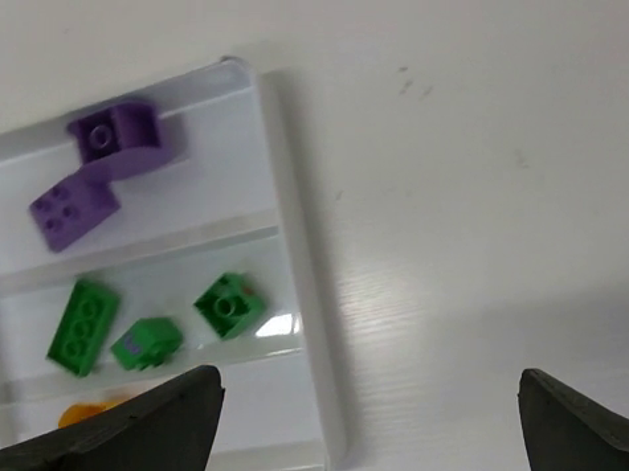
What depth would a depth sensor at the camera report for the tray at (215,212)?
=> 353 millimeters
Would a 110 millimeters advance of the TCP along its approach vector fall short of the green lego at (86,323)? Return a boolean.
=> true
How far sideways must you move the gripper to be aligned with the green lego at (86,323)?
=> 207 millimeters left
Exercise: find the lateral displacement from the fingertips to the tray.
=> 113 millimeters left
